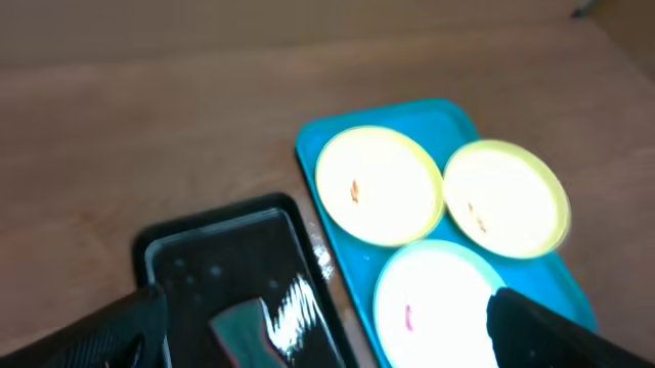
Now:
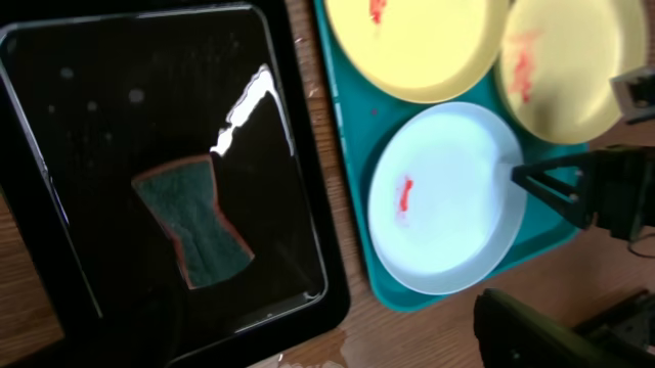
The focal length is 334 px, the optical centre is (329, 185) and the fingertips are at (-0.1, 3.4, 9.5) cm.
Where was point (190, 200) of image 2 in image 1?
[248, 330]
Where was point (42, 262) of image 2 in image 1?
out of view
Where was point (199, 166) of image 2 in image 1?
[253, 304]
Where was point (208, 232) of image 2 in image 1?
[258, 354]
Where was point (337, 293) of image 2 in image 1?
out of view
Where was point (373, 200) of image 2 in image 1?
[378, 316]
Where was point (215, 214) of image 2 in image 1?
[264, 339]
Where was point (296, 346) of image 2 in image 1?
out of view
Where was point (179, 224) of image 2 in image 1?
[239, 348]
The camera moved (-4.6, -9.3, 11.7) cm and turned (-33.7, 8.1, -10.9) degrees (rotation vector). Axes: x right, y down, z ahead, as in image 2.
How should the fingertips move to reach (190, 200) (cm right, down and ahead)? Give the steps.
Match in image 1: (248, 330)
Lens distortion: small
Without the rotation = (248, 330) rotated by (33.7, -8.1, 10.9) degrees = (194, 105)
Parallax in y = 105 - 200 = -95 px
Pixels from centre = 105 - 185 = -80 px
Depth = (focal length * move down - pixels from centre * move ahead) / parallax = (334 * (-9.3) - (-80) * 11.7) / (-95) = (-3106.2 - (-936)) / (-95) = -2170.2 / (-95) = 22.8 cm
Right of the camera = (x - centre x) * depth / focal length = (190 - 329) * 22.8 / 334 = -9.5 cm
Down from the camera = (y - centre y) * depth / focal length = (200 - 185) * 22.8 / 334 = 1.0 cm
Offset = (right, down, depth) - fingertips = (-9.5, 1.0, 22.8) - (-0.1, 3.4, 9.5) = (-9.4, -2.4, 13.3) cm
Between the fingers? no
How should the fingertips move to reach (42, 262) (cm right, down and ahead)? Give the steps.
Match in image 1: out of view, so can't triangulate
Estimated depth: about 20.5 cm
Right of the camera: about -17.9 cm
Down from the camera: about 4.8 cm
Offset = (right, down, depth) - fingertips = (-17.9, 4.8, 20.5) - (-0.1, 3.4, 9.5) = (-17.8, 1.4, 11.0) cm
Between the fingers? no
